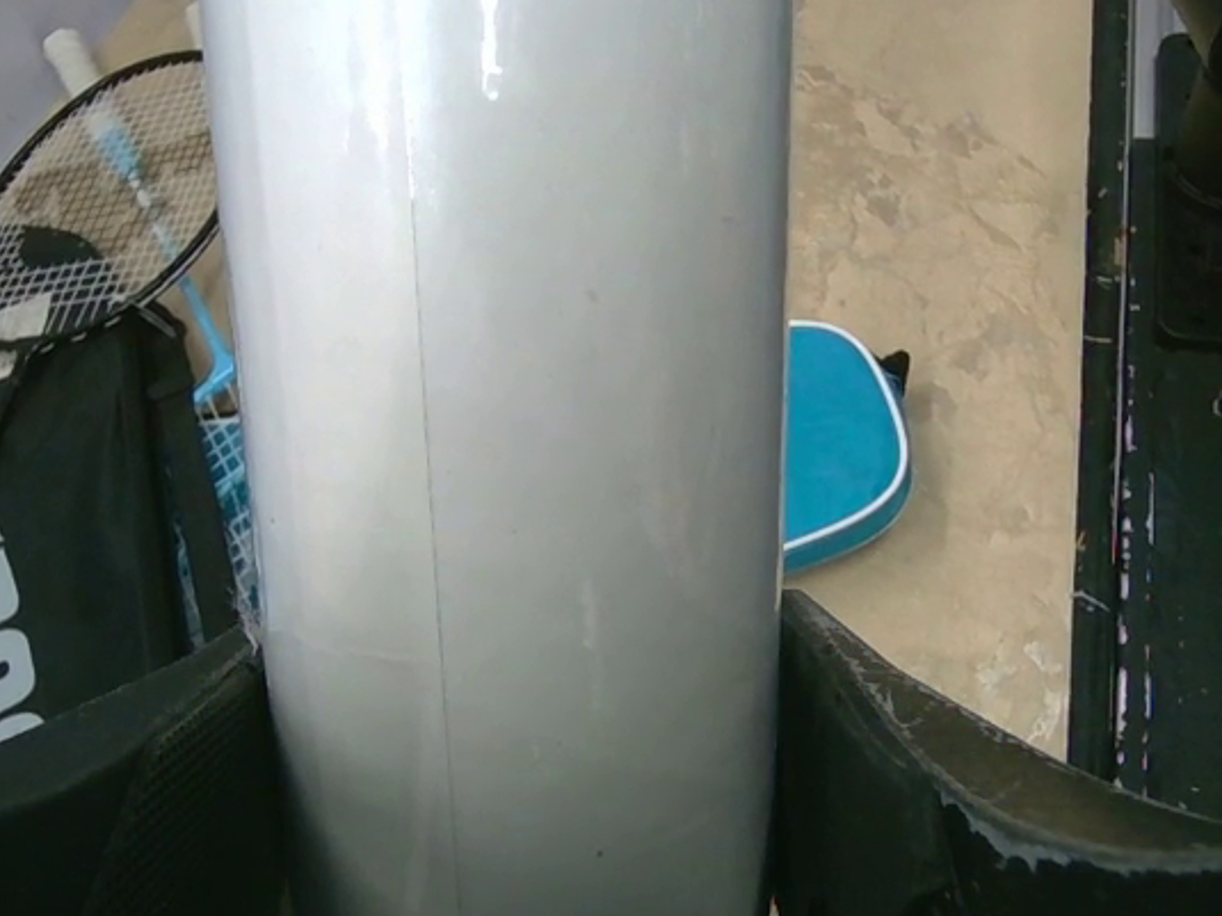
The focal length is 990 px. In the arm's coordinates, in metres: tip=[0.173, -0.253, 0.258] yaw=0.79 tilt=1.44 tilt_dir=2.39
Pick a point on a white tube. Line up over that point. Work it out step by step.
White tube: at (501, 51)
Where the gripper would land: (561, 613)
Error right in the image ≈ 0.019 m, after correcting for the viewing angle (in raw pixels, the point is left of the landing spot)
Error up in the image ≈ 0.009 m
Image right, in the arm's axes = (cos(yaw), sin(yaw)) = (cos(0.79), sin(0.79)) = (0.704, 0.710)
Image up, in the arm's axes = (-sin(yaw), cos(yaw)) = (-0.710, 0.704)
Move = error right × image right + error up × image up = 0.019 × (0.704, 0.710) + 0.009 × (-0.710, 0.704) = (0.007, 0.020) m
Target = tip + move = (0.173, -0.253) + (0.007, 0.020) = (0.180, -0.233) m
Length of the move = √(0.007² + 0.020²) = 0.021 m
Lined up already (within 0.02 m)? 0.021 ≥ 0.02, so no
